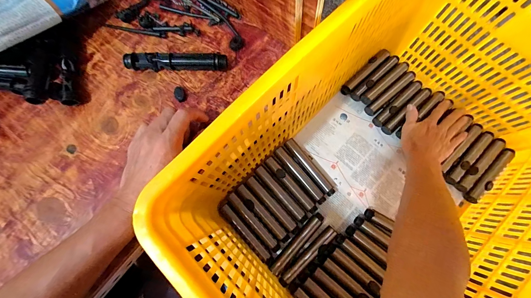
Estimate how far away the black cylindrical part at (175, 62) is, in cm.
33.7
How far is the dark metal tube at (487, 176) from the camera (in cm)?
50.2
